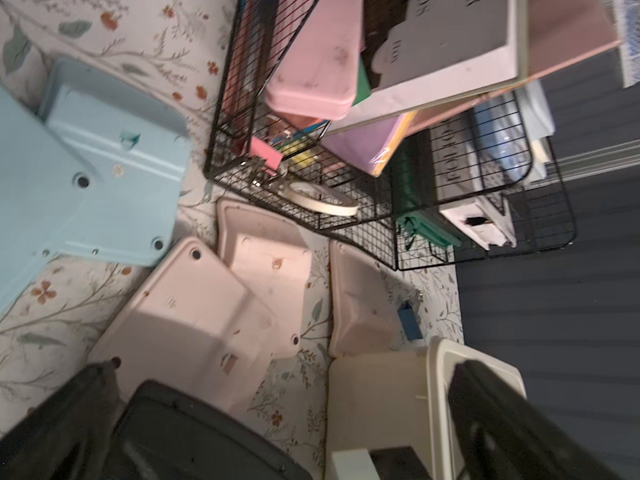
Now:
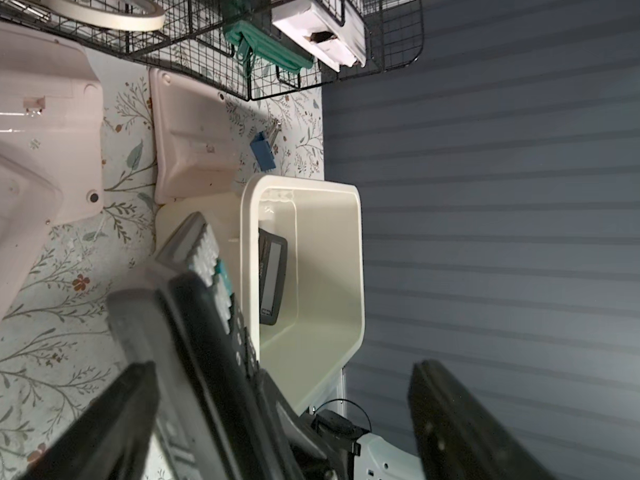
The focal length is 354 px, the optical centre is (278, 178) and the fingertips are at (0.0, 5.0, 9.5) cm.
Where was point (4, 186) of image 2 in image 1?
[264, 320]
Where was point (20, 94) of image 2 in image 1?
[272, 255]
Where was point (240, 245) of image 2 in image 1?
[428, 402]
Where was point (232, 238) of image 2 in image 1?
[418, 394]
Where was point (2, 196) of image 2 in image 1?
[262, 327]
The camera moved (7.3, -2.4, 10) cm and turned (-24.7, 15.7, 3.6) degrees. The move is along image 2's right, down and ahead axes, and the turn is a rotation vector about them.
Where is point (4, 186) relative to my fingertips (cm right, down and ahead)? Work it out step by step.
Same point in image 1: (264, 320)
Lens distortion: small
Corrected for the turn = (264, 320) rotated by (24.7, -15.7, -3.6) degrees = (171, 166)
Shift in x = 171 - 4 = 167 px
Pixels from centre = 171 - 278 = -107 px
Depth = (focal length * move right - pixels from centre * move ahead) / shift = (354 * 7.3 - (-107) * 10) / 167 = (2584.2 - (-1070)) / 167 = 3654.2 / 167 = 21.9 cm
Right of the camera = (x - centre x) * depth / focal length = (4 - 278) * 21.9 / 354 = -17.0 cm
Down from the camera = (y - centre y) * depth / focal length = (186 - 178) * 21.9 / 354 = 0.5 cm
Offset = (right, down, depth) - fingertips = (-17.0, 0.5, 21.9) - (0.0, 5.0, 9.5) = (-17.0, -4.5, 12.4) cm
If I closed now, would that point be between the fingertips? no
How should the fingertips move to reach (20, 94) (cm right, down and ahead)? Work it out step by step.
Same point in image 1: (272, 255)
Lens distortion: small
Corrected for the turn = (272, 255) rotated by (24.7, -15.7, -3.6) degrees = (171, 103)
Shift in x = 171 - 20 = 151 px
Pixels from centre = 171 - 278 = -107 px
Depth = (focal length * move right - pixels from centre * move ahead) / shift = (354 * 7.3 - (-107) * 10) / 151 = (2584.2 - (-1070)) / 151 = 3654.2 / 151 = 24.2 cm
Right of the camera ~ -17.6 cm
Down from the camera ~ -5.4 cm
Offset = (right, down, depth) - fingertips = (-17.6, -5.4, 24.2) - (0.0, 5.0, 9.5) = (-17.6, -10.4, 14.7) cm
If I closed now, would that point be between the fingertips? no
